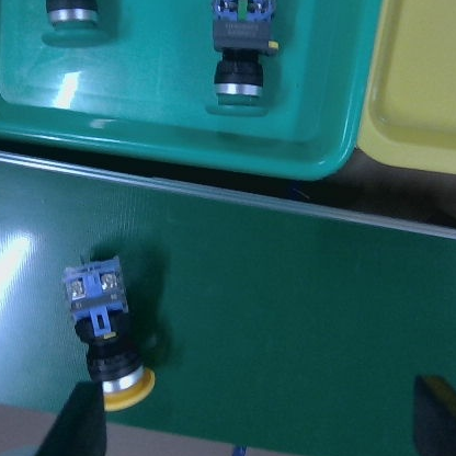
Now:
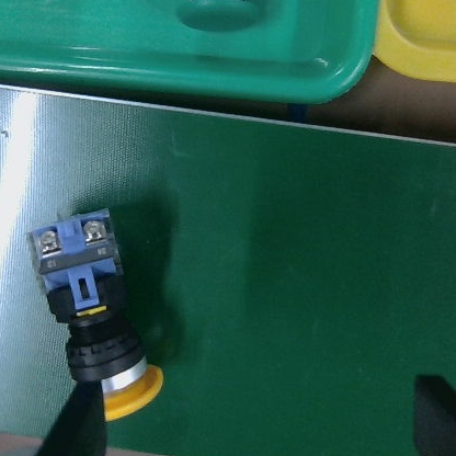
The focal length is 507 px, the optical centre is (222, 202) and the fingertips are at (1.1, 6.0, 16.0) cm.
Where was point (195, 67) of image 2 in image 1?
[214, 146]
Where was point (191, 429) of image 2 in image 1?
[175, 412]
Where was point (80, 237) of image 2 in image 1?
[99, 286]
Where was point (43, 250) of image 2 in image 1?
[72, 294]
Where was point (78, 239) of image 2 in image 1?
[97, 287]
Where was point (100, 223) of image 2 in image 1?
[113, 274]
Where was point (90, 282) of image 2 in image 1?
[105, 317]
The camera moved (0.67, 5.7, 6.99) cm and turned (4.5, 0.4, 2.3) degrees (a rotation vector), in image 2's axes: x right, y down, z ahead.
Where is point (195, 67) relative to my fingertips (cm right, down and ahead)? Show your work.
In image 1: (214, 146)
Lens distortion: small
With the camera's turn undone = (214, 146) rotated by (-4.5, -0.4, -2.3) degrees = (209, 186)
Parallax in y = 186 - 67 = 119 px
Pixels from centre = 186 - 202 = -16 px
Depth = (focal length * move down - pixels from centre * move ahead) / parallax = (507 * 5.7 - (-16) * 6.99) / 119 = (2889.9 - (-111.84)) / 119 = 3001.74 / 119 = 25.2 cm
Right of the camera = (x - centre x) * depth / focal length = (195 - 222) * 25.2 / 507 = -1.3 cm
Down from the camera = (y - centre y) * depth / focal length = (67 - 202) * 25.2 / 507 = -6.7 cm
Offset = (right, down, depth) - fingertips = (-1.3, -6.7, 25.2) - (1.1, 6.0, 16.0) = (-2.4, -12.7, 9.2) cm
Would closing now pinch that exact spot? no
